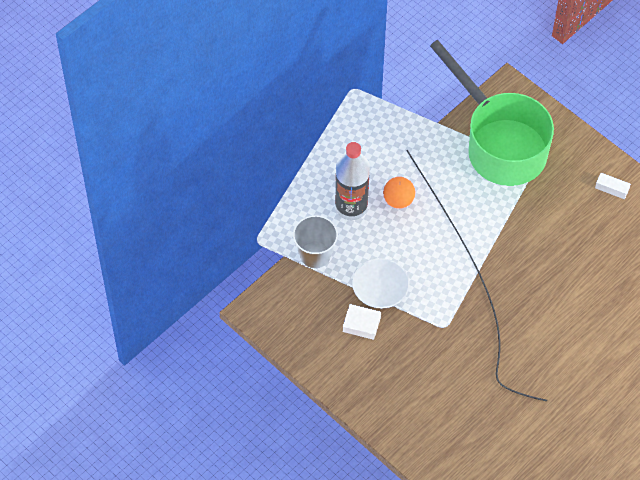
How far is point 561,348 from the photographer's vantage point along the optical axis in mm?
3631

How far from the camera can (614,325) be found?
3658 millimetres

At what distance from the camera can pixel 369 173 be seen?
3682mm

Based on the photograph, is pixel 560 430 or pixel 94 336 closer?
pixel 560 430

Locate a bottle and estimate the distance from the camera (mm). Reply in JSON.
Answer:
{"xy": [352, 183], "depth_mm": 3656}

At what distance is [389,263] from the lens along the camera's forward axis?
3.701 metres

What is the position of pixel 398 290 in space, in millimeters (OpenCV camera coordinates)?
(156, 101, 3687)

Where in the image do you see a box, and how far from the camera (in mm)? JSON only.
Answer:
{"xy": [361, 321], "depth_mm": 3633}

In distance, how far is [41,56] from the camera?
15.997 feet

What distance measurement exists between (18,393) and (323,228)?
3.456 ft

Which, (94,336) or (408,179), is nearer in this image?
(408,179)

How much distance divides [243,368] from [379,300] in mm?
815

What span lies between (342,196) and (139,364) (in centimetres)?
93.3

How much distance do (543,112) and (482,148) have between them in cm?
16.4

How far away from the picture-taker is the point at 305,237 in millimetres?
3725

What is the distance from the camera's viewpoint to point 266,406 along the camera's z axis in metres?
4.361

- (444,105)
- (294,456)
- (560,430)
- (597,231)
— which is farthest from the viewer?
(444,105)

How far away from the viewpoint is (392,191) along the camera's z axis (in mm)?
3747

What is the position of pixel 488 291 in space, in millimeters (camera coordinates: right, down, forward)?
(336, 103, 3696)
